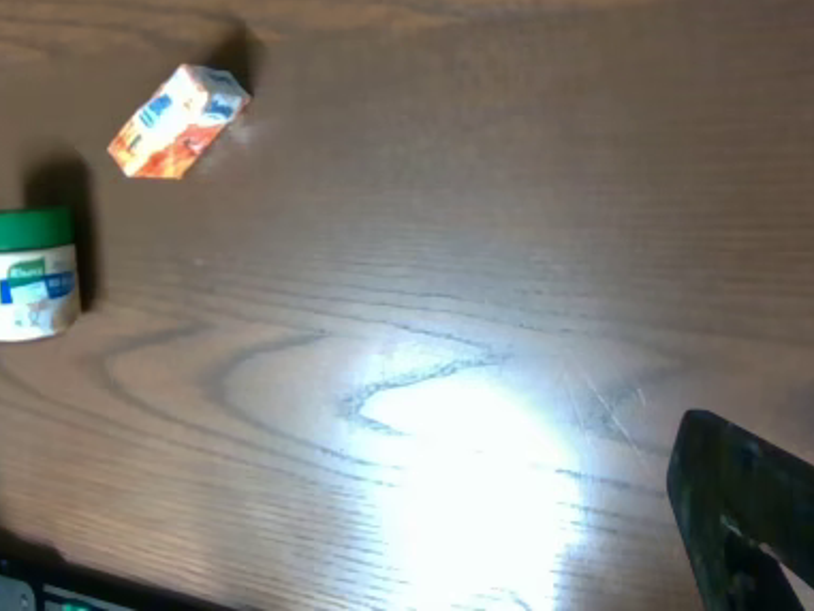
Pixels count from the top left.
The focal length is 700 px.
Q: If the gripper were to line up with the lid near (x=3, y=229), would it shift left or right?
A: Left
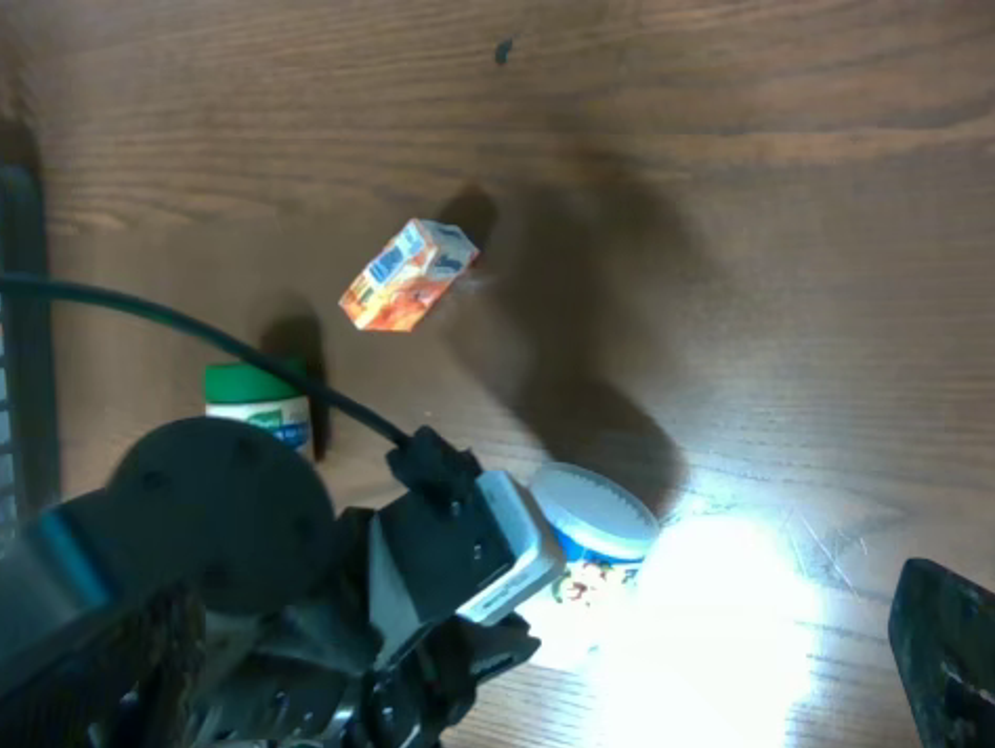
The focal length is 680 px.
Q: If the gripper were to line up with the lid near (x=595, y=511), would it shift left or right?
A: Right
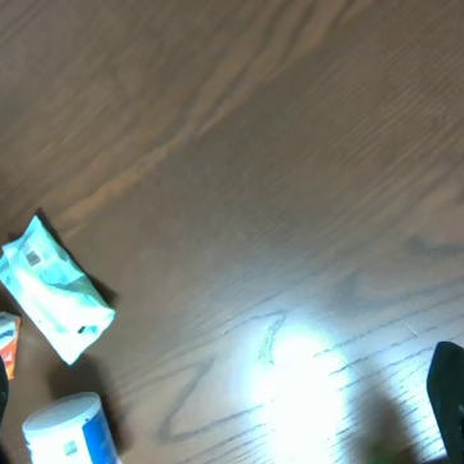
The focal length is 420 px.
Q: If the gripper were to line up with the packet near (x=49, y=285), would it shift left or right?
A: Left
